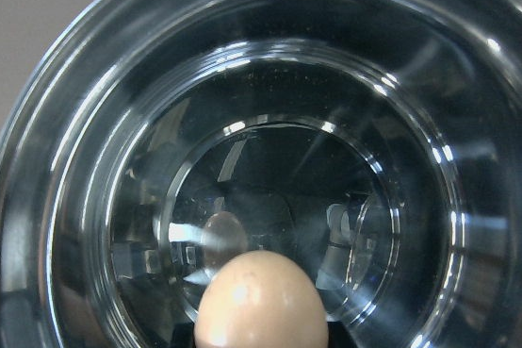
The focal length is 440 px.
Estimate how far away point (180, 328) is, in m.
0.152
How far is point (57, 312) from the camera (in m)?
0.157
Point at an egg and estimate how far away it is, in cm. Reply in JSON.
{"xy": [260, 326], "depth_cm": 13.0}
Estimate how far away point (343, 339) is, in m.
0.141
